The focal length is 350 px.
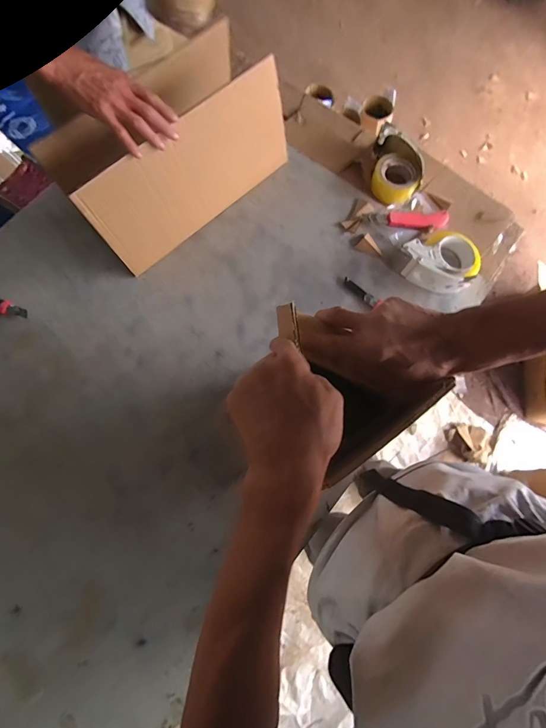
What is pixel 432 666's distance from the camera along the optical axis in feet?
0.765

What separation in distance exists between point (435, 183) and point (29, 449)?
1.034 meters

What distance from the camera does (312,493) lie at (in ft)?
0.868

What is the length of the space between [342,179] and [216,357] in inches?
19.99

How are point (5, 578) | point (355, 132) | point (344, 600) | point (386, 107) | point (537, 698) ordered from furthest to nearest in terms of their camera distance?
point (386, 107), point (355, 132), point (5, 578), point (344, 600), point (537, 698)

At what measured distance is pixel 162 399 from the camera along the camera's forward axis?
27.24 inches

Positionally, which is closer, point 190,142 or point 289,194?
point 190,142

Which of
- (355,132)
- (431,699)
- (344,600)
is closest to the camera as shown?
(431,699)

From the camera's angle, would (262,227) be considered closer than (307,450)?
No

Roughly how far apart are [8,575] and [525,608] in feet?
2.379

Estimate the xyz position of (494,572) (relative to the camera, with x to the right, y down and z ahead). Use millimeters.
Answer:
(161, 152, 258)

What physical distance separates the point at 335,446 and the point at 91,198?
0.582 metres

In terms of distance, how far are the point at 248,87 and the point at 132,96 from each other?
0.223 meters

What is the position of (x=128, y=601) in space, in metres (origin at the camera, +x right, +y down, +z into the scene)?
(-0.255, 0.419, 0.627)

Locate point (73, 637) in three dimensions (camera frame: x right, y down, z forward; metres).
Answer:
(-0.335, 0.460, 0.597)

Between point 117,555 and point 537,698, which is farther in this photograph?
point 117,555

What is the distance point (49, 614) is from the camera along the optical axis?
1.955 feet

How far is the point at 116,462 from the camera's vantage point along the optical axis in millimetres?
652

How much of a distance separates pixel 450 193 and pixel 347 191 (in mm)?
247

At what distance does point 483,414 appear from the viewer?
4.677 ft

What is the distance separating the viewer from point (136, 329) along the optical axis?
2.393 ft

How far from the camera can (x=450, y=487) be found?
44.5 cm

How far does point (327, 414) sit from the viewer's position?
0.286 m
